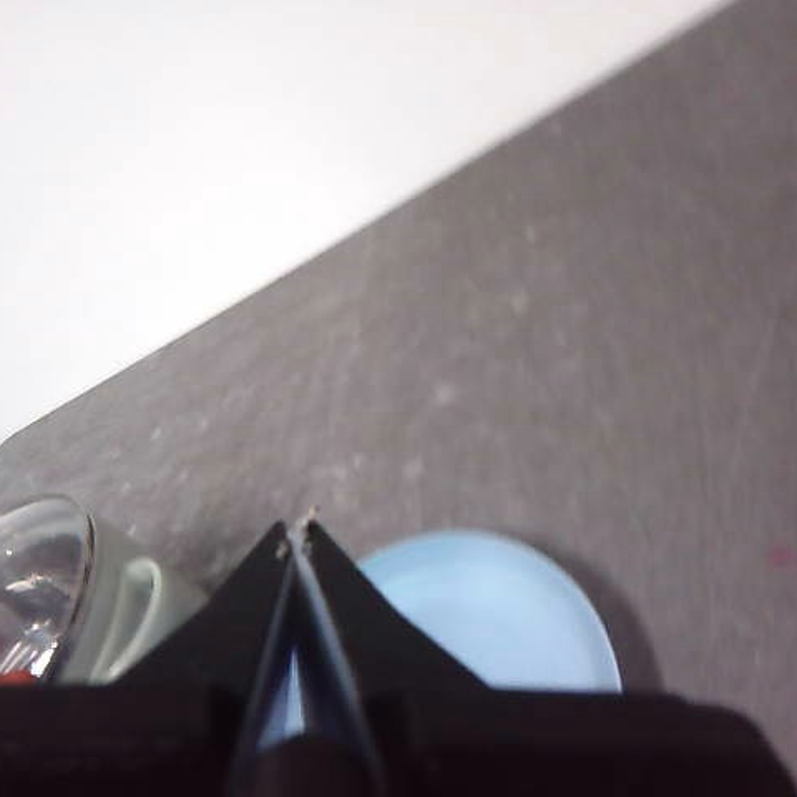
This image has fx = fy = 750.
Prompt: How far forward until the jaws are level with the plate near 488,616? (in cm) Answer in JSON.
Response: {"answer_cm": 18.9}

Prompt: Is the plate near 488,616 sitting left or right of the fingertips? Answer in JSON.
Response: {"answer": "right"}

